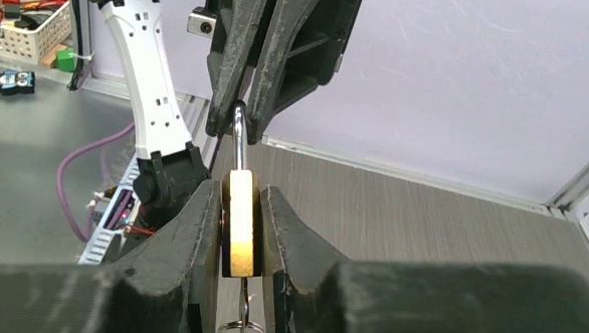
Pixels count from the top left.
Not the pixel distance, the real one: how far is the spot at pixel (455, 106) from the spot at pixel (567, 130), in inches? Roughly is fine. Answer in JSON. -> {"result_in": 8}
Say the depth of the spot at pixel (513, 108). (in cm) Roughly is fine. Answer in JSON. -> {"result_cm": 83}
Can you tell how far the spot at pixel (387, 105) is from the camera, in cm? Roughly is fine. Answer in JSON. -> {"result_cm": 85}
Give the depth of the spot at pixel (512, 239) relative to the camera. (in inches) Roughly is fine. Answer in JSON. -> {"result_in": 32}
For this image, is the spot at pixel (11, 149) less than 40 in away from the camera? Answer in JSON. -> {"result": true}
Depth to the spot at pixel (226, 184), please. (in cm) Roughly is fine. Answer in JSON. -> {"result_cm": 13}
